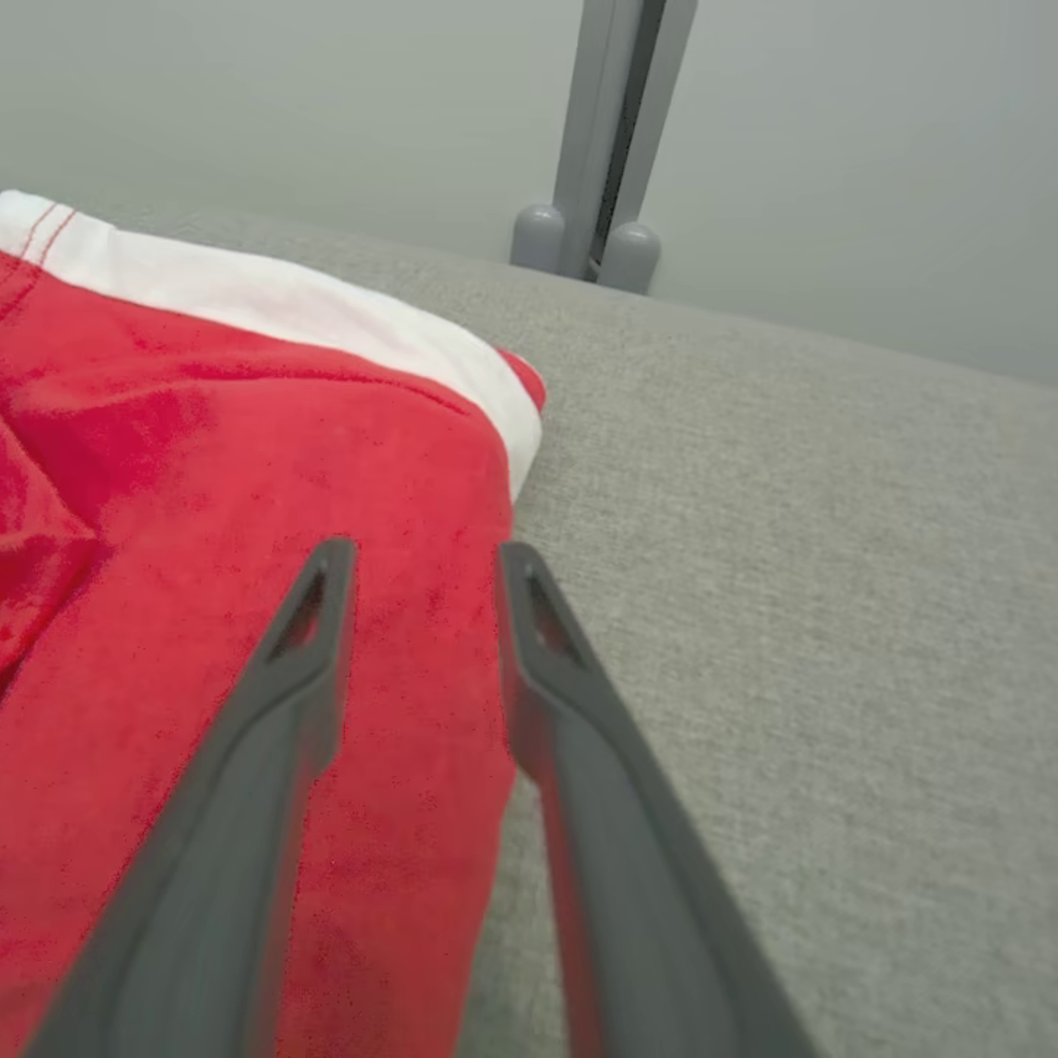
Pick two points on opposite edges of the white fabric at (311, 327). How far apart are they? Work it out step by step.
Physical size ≈ 15.2 cm
Edge pixels: (28, 194), (540, 435)
Size in the image = √((540 − 28)² + (435 − 194)²) = 566 px
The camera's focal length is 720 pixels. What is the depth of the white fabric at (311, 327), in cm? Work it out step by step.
Depth = focal length × physical size / size in the image = 720 × 15.2 / 566 = 19.3 cm
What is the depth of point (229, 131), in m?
0.57
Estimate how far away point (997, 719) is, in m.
0.16
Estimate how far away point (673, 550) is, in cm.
18.7
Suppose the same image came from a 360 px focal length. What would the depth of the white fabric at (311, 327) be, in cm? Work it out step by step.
Depth = focal length × physical size / size in the image = 360 × 15.2 / 566 = 9.7 cm
